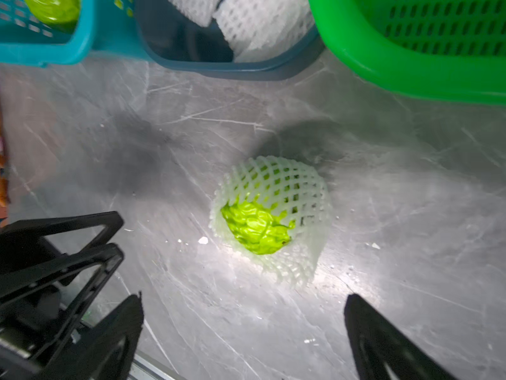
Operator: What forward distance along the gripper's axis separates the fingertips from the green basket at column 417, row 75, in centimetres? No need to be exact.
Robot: 4 cm
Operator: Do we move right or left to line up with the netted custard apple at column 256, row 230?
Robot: Right
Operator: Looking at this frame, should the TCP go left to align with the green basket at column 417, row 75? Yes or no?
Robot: No
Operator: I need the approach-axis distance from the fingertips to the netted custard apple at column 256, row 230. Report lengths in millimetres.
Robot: 61 mm
